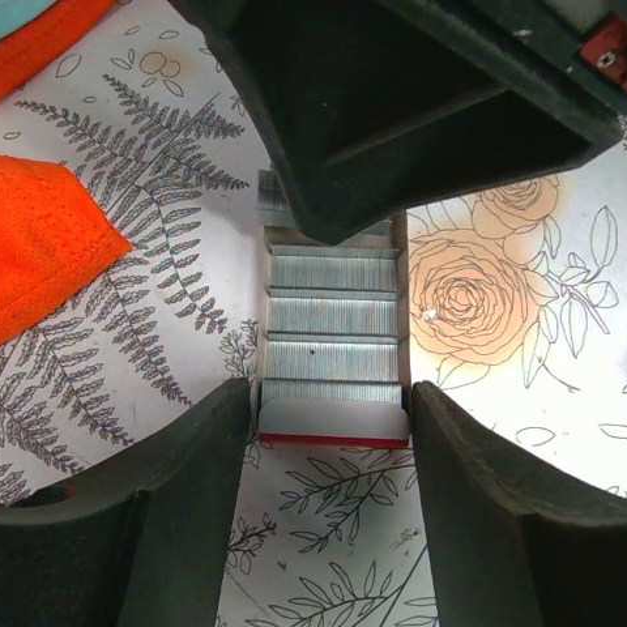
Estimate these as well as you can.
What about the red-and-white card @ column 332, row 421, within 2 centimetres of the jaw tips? Yes.
